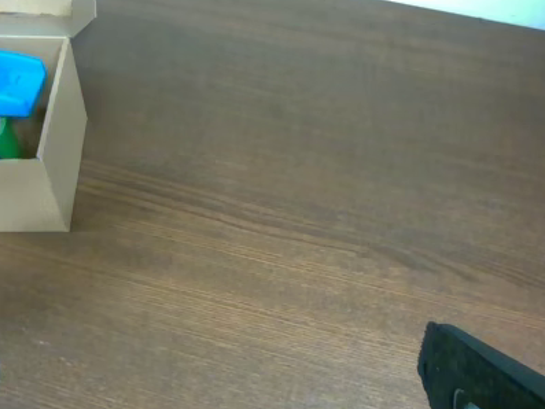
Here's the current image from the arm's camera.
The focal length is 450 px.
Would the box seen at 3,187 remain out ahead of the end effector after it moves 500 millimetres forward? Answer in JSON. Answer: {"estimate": false}
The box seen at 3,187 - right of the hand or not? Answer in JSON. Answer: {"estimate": false}
